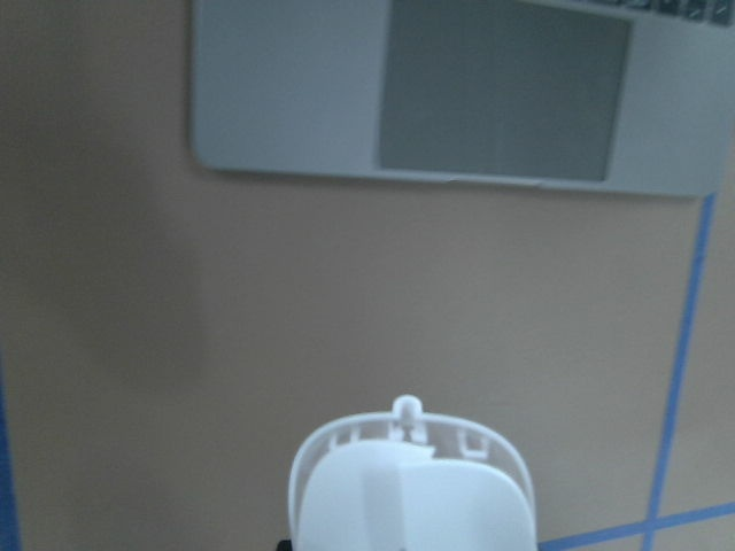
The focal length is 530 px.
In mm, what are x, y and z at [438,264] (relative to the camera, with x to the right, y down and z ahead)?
(40, -8, 304)

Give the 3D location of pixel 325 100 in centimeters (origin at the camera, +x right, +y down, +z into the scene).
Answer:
(-2.1, -8.9, 26.6)

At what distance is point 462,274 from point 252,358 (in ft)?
0.42

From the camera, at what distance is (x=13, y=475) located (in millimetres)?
273

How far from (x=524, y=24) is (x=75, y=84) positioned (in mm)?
219

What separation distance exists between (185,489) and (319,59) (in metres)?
0.24

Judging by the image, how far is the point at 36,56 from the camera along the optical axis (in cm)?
23.0

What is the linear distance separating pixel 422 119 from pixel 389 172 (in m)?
0.03

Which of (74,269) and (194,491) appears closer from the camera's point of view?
(74,269)

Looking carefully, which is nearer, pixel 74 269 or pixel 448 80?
pixel 74 269

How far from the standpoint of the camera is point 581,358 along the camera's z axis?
1.129ft

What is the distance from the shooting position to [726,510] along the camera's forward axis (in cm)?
41.2

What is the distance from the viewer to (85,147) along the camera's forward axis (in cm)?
24.3

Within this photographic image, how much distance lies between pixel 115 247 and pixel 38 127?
2.42 inches

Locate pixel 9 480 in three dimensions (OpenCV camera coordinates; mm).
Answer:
(-181, 103, 268)

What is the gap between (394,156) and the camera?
282mm

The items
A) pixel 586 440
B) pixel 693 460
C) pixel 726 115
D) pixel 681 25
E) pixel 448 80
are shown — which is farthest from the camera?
pixel 693 460

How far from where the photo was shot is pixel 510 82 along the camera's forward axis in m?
0.28

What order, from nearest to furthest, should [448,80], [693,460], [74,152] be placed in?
[74,152], [448,80], [693,460]

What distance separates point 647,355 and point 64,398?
1.158ft

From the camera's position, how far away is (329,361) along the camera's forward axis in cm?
29.9

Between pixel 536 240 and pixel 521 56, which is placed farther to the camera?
pixel 536 240

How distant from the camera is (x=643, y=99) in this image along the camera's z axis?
30.4 cm
